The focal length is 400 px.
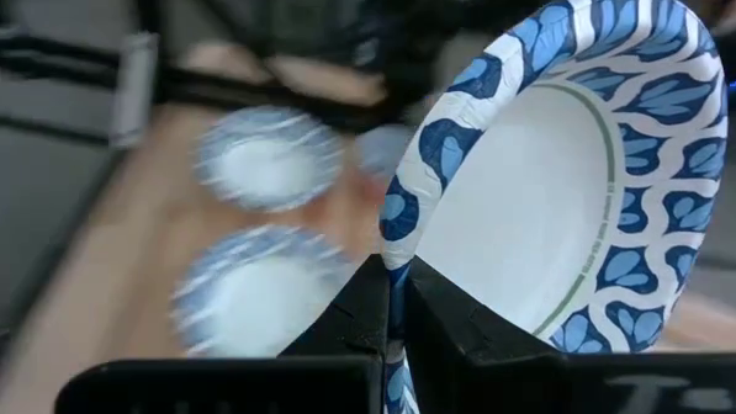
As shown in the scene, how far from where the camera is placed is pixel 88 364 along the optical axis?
0.37 m

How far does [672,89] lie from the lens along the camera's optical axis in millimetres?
140

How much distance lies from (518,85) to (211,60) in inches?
28.88

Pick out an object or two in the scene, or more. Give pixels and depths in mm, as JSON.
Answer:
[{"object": "wide blue-and-white bowl", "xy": [564, 185], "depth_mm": 162}]

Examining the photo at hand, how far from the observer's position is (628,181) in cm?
16.6

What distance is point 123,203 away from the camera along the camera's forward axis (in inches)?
19.35

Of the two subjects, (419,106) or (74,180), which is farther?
(419,106)

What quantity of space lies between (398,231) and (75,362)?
1.369 feet

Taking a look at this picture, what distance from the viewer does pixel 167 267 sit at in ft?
1.48

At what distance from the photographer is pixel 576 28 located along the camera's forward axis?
9.9cm

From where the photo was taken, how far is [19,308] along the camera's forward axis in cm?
38.4

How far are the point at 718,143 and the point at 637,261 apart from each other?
5.3cm

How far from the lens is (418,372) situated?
0.08 metres

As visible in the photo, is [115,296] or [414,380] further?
[115,296]

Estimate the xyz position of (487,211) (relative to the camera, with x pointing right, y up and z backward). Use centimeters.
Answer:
(4.4, -0.2, -14.9)

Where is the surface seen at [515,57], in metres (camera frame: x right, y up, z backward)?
(0.034, 0.034, -0.092)

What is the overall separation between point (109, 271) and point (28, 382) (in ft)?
0.39

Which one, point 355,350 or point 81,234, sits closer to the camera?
point 355,350
